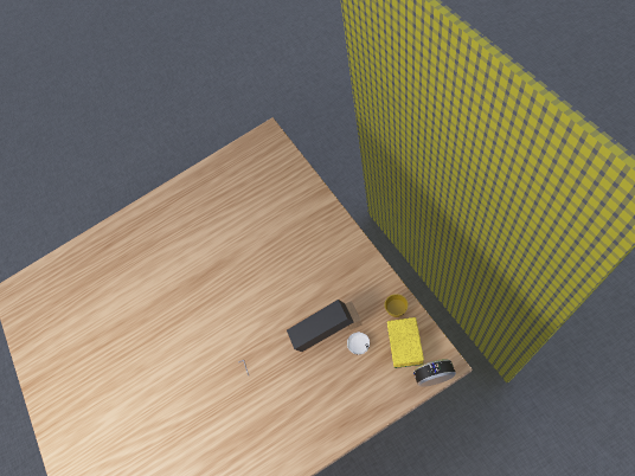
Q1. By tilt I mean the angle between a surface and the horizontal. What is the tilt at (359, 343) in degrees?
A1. 1 deg

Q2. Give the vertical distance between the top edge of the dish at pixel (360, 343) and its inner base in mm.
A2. 11 millimetres

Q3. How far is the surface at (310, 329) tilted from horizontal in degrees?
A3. 16 deg

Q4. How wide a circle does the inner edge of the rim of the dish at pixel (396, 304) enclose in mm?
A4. 50 millimetres

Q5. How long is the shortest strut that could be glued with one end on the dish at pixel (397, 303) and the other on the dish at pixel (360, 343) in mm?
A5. 74 millimetres

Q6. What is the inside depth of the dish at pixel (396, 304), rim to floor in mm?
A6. 20 millimetres

